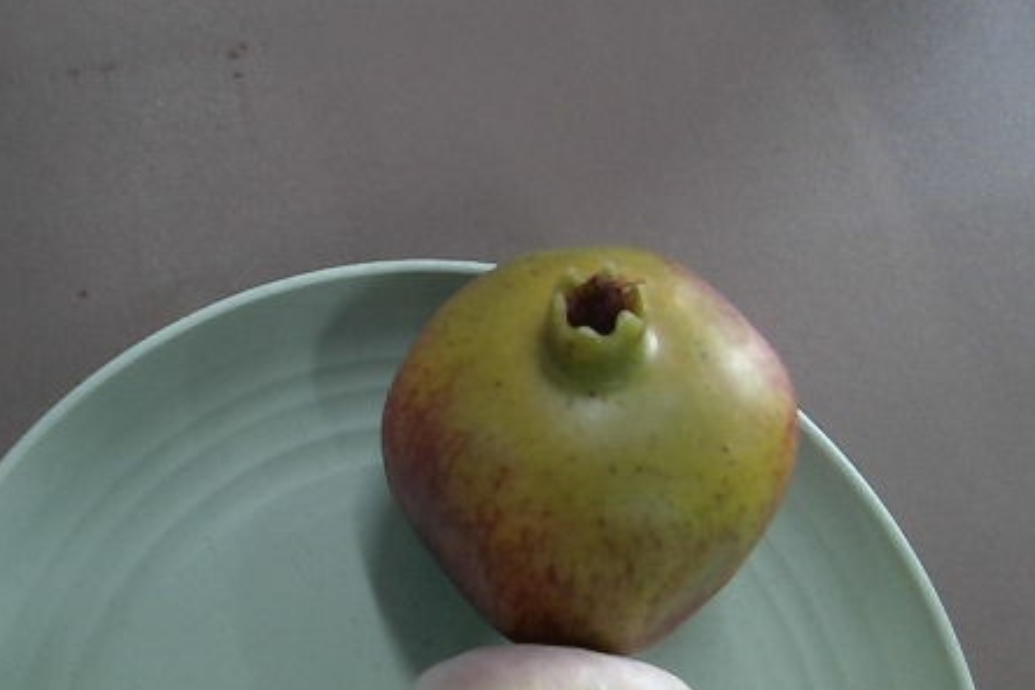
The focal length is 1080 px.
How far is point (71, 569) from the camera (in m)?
0.222
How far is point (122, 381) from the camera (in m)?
0.221
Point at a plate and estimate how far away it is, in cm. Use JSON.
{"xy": [166, 630], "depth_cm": 22.8}
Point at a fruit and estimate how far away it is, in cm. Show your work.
Pixel: (590, 416)
Opposite edges: (449, 301), (728, 580)
Size in pixels = sqrt((728 - 449)**2 + (580 - 301)**2) = 395 px
Real size ~ 7.0 cm
Distance from the camera = focal length * real size / size in pixels = 1080 * 7.0 / 395 = 19.1 cm
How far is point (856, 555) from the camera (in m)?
0.240
